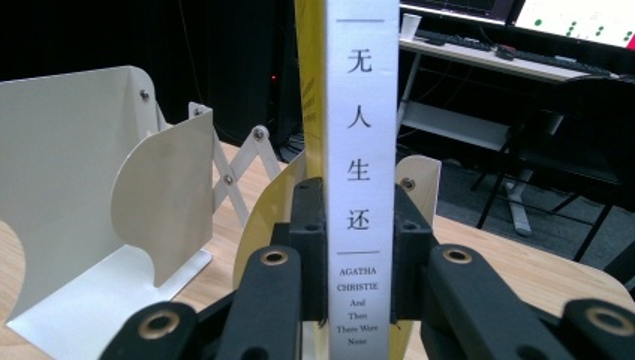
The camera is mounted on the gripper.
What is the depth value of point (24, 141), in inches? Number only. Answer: 8.4
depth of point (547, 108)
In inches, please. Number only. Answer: 49.8
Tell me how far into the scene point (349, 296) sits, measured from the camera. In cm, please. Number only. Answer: 7.5
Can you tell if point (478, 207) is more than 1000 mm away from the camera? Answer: Yes
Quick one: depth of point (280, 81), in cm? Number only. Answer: 164.9
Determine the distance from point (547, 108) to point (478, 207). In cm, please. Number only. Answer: 64.0
